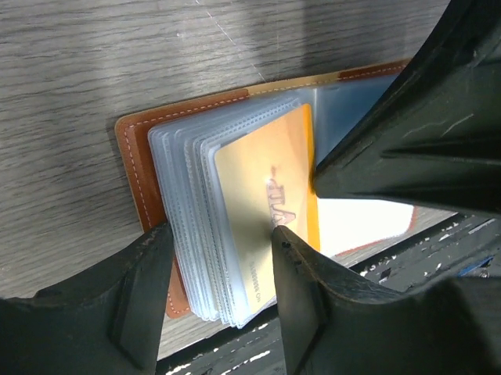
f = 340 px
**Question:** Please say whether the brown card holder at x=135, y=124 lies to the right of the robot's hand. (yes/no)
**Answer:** no

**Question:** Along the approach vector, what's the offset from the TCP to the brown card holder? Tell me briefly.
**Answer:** About 2.0 centimetres.

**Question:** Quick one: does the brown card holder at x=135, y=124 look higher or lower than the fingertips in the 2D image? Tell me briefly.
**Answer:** The brown card holder at x=135, y=124 is higher in the 2D image.

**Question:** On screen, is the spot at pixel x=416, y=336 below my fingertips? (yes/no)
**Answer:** Yes.

